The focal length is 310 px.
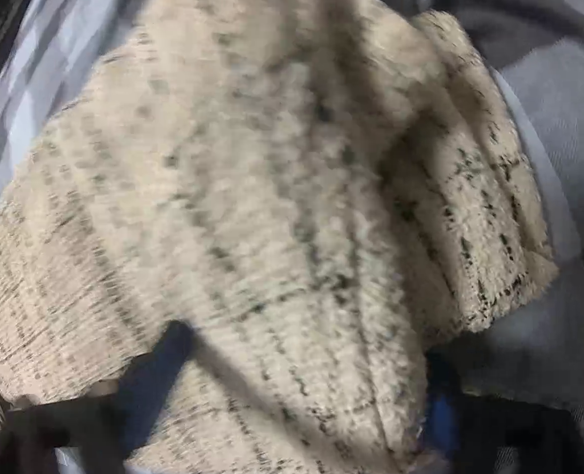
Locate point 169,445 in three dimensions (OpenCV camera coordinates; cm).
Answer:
(-5.8, 9.8, 11.4)

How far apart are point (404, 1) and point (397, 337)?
0.152 metres

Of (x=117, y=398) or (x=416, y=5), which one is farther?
(x=416, y=5)

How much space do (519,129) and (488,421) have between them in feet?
0.387

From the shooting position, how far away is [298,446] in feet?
0.293

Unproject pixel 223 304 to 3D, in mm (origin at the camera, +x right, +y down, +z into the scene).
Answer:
(-22, 21, 96)

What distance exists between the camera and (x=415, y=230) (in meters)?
0.089

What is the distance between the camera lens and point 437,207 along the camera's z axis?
87 millimetres

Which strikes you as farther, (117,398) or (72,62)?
(72,62)

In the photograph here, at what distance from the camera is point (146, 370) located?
0.078 meters

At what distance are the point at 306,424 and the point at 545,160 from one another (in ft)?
0.475

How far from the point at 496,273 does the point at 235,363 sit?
92 millimetres

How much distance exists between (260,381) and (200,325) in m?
0.028

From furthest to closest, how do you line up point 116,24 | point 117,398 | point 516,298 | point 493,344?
point 116,24 → point 493,344 → point 516,298 → point 117,398

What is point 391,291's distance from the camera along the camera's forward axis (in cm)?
7.8

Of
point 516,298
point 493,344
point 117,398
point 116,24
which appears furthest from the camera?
point 116,24

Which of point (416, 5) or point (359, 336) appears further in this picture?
point (416, 5)

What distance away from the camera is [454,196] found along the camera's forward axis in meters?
0.089

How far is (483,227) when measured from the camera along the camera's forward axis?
8.8 cm

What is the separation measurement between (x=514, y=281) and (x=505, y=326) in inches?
1.35

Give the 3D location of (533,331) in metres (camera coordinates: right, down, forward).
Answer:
(0.106, 0.041, 0.101)

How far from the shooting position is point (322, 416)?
0.085 metres

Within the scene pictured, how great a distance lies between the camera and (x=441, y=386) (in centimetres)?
7.2
